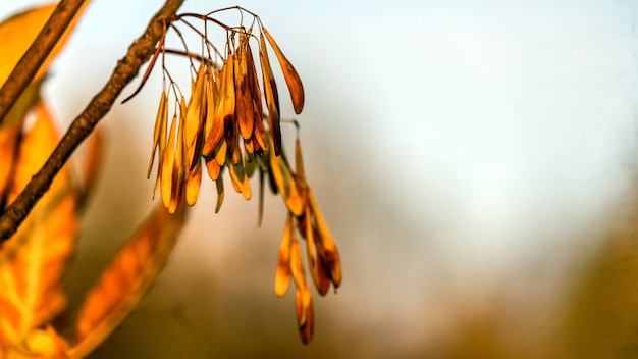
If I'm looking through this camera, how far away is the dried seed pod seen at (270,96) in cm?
Around 31.1 cm.
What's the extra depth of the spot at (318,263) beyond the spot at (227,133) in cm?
Around 6.5 cm.
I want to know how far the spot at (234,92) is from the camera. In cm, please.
Around 30.6 cm.
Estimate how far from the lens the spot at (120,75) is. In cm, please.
Around 32.8 cm.
